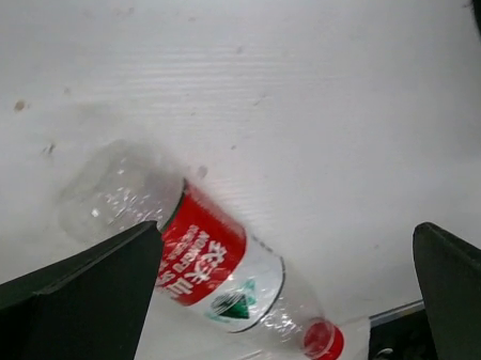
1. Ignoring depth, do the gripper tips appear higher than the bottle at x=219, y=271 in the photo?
yes
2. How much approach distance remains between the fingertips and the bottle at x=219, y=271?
29 millimeters
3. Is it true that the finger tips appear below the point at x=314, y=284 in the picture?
no
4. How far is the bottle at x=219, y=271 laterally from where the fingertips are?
41 millimeters left
